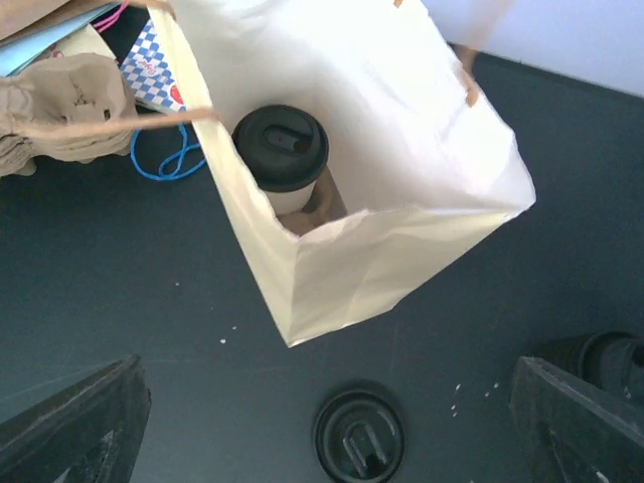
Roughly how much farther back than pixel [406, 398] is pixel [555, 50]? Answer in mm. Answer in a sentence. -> The depth offset of pixel [555, 50] relative to pixel [406, 398] is 158 mm.
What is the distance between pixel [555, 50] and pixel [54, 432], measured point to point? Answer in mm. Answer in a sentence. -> The direct distance between pixel [555, 50] and pixel [54, 432] works out to 692 mm.
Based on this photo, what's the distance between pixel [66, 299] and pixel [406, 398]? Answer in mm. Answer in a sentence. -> The Euclidean distance from pixel [66, 299] to pixel [406, 398] measures 365 mm.
